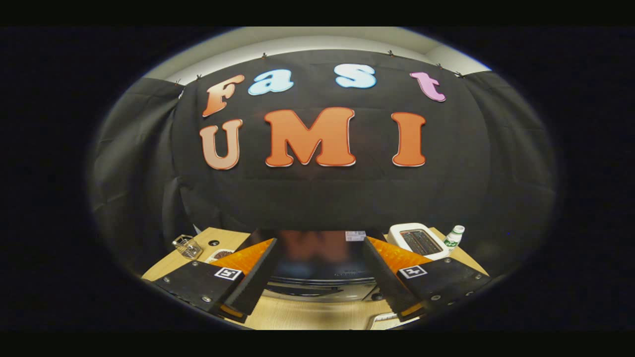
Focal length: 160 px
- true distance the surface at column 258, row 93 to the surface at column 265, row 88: 38 millimetres
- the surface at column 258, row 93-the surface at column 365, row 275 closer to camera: the surface at column 365, row 275
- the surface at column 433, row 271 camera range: 69 millimetres
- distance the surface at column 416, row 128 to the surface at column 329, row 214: 519 millimetres
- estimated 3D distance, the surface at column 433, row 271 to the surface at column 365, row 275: 202 millimetres
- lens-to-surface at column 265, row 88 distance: 507 millimetres
